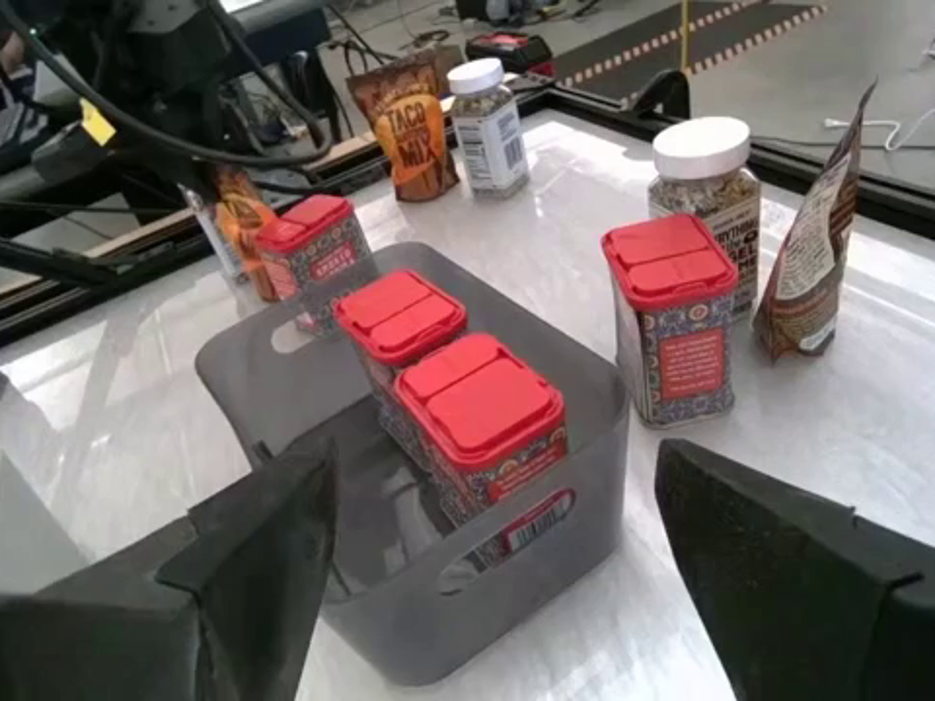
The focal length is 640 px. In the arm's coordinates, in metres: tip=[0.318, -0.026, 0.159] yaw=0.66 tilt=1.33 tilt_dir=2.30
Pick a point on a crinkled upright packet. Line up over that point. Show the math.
Crinkled upright packet: pixel (815, 242)
Where the gripper would land: below the image
Gap right in the image ≈ 0.147 m
Gap up in the image ≈ 0.197 m
Image right, in the arm's axes = (cos(yaw), sin(yaw)) = (cos(0.66), sin(0.66)) = (0.790, 0.613)
Image up, in the arm's axes = (-sin(yaw), cos(yaw)) = (-0.613, 0.790)
Move = gap right · image right + gap up · image up = 0.147 · (0.790, 0.613) + 0.197 · (-0.613, 0.790) = (-0.005, 0.246) m
New position = tip + move = (0.318, -0.026) + (-0.005, 0.246) = (0.313, 0.220) m
Distance to move = √((-0.005)² + 0.246²) = 0.246 m
Lined up before moving (within 0.02 m)? 0.246 ≥ 0.02, so no
